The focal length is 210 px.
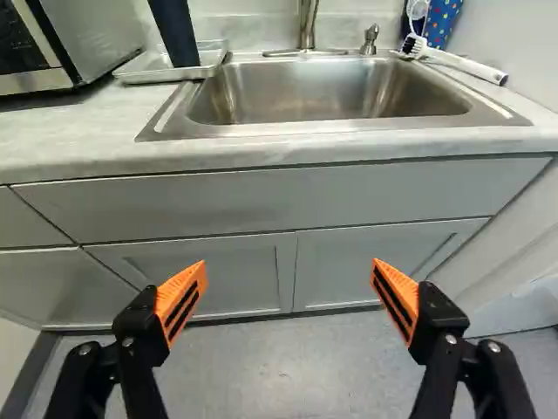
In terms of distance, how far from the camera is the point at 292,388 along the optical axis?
2.562 ft

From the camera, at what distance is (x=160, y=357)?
11.6 centimetres

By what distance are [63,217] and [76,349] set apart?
396 millimetres

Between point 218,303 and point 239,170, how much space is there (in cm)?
61.0

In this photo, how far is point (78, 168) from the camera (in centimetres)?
29.5

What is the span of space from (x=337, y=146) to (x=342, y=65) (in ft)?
1.603

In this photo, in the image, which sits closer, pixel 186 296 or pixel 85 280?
pixel 186 296

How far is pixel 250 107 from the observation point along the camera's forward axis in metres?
0.682

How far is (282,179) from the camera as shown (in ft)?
1.109

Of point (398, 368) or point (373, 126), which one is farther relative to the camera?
point (398, 368)

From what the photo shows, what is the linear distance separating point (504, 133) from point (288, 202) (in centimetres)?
35.9

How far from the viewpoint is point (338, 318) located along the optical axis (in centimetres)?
94.9

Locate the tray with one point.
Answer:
(153,77)

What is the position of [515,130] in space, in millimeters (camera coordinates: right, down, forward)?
(365, -140, 321)

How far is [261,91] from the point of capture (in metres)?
0.656

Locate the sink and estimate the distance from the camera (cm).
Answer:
(323, 92), 67.3 cm

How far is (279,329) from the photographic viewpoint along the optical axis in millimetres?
915

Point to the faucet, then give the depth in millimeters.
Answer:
(307, 26), 632 millimeters

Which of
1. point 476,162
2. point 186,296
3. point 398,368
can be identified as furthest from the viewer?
point 398,368

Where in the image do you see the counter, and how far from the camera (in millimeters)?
(87, 135), 321 millimeters

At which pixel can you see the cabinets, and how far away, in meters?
(183, 205), 0.363 meters

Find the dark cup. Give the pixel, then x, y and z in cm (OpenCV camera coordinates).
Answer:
(177, 33), at (-24.9, -41.9, 46.4)

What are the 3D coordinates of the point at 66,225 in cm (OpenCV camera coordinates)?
(-40.6, 1.4, 37.7)
